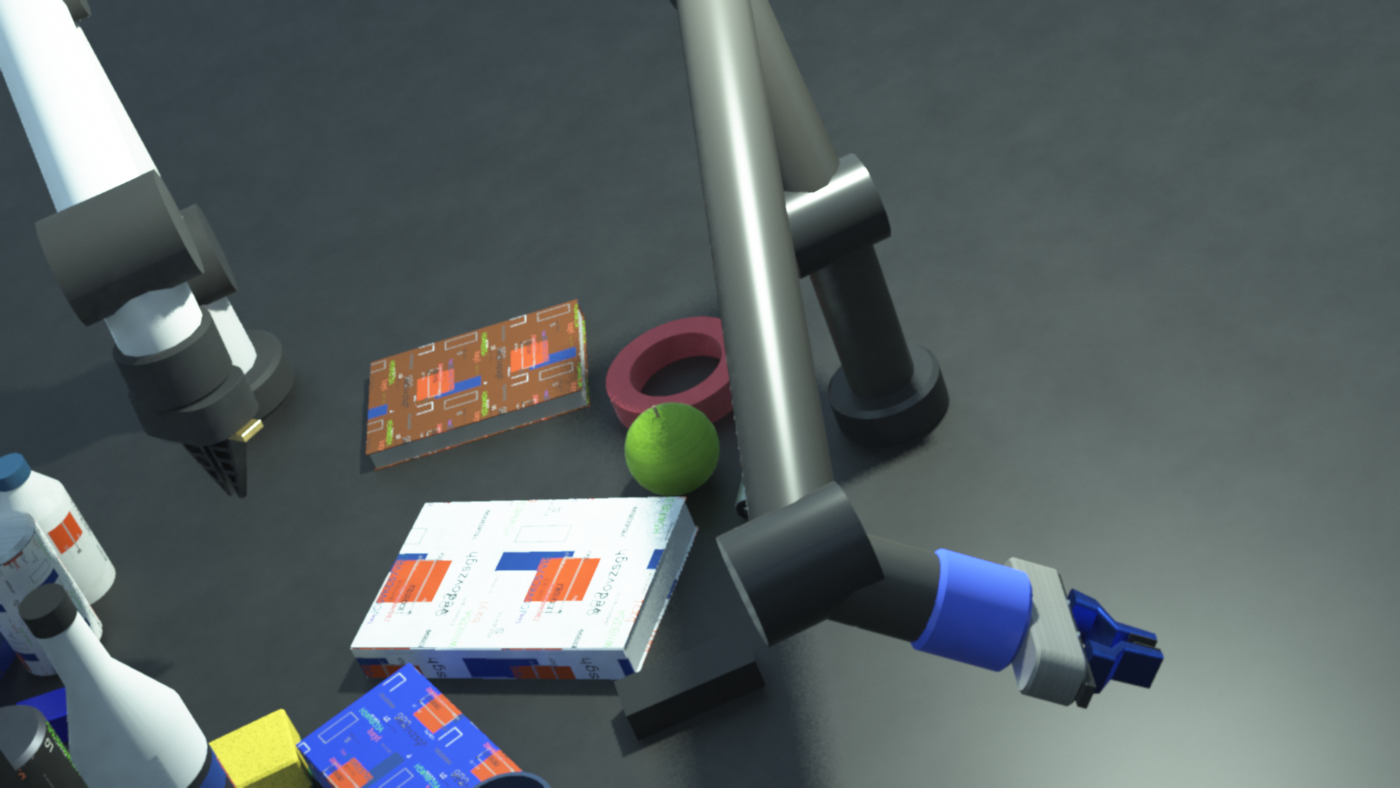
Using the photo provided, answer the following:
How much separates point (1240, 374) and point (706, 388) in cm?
40.4

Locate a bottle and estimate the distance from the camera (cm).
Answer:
(118, 708), 154.3 cm

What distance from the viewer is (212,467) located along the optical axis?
1839 mm

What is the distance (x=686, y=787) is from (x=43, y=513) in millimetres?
608

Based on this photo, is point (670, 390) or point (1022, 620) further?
point (670, 390)

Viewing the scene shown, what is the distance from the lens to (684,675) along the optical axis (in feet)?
5.58

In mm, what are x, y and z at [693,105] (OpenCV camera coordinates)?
(-4, -184, 1614)

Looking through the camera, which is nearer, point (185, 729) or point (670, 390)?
point (185, 729)

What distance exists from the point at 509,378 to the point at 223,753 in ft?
1.37

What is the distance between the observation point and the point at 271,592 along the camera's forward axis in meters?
1.95

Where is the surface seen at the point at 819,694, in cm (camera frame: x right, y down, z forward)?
(7.9, 19.9, 168.1)

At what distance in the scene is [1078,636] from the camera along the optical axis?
1.36m

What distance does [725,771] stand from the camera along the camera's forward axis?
1654mm

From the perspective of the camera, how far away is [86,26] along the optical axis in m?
2.85

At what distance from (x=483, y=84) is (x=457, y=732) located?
92.0cm

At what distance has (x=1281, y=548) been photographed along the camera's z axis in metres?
1.65

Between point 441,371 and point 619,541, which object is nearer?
point 619,541

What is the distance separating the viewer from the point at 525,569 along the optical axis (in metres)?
1.83
